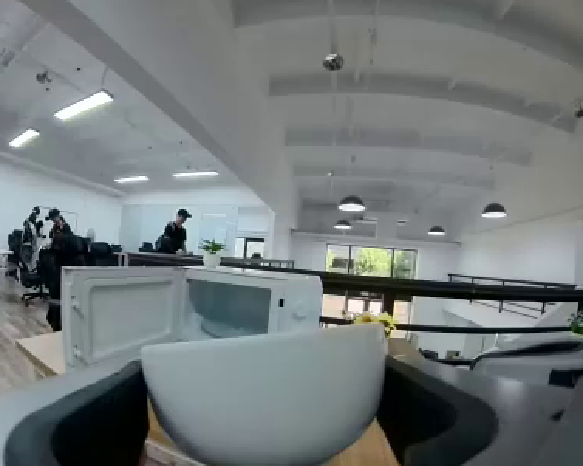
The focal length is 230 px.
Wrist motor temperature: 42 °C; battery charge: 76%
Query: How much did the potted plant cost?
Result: I can't tell the plant's price from the photo.
Query: How far is the bowl located at (265,397) away from the spot at pixel (285,34)?
Result: 3.40 metres
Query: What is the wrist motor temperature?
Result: The wrist motor temperature is 42 °C.
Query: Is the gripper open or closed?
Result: Open, with its fingers apart
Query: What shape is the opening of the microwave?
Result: The microwave's opening is roughly rectangular.
Query: What's the distance to the bowl located at (265,397) from the camera position?
Result: 0.06 metres
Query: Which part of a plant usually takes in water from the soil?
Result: The roots
